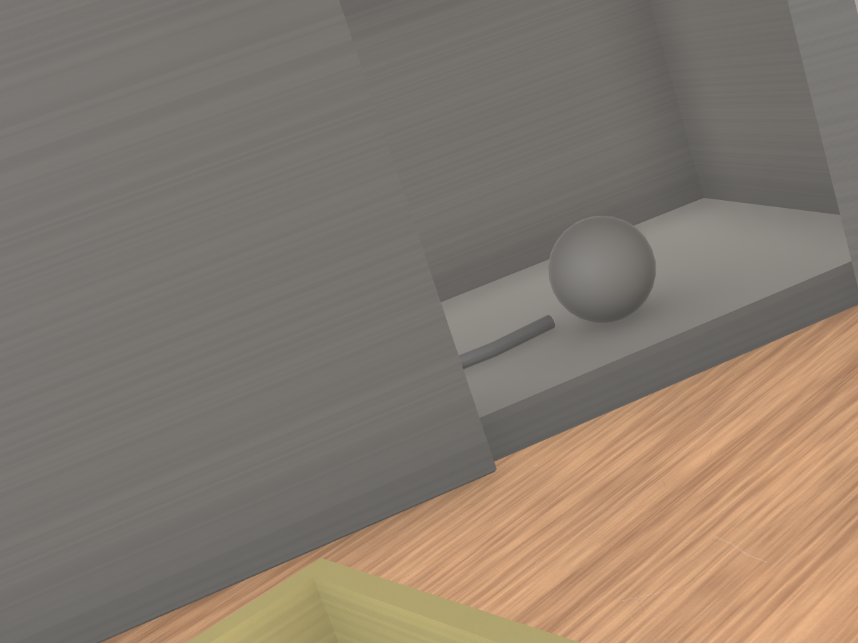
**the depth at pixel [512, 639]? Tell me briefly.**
Pixel [512, 639] is at a depth of 25.5 cm.

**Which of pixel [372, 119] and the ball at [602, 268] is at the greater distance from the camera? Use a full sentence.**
Between pixel [372, 119] and the ball at [602, 268], the greater distance from the camera belongs to the ball at [602, 268].

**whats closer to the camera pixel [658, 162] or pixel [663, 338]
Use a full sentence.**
Looking at pixel [658, 162] and pixel [663, 338], the camera sits closer to pixel [663, 338].

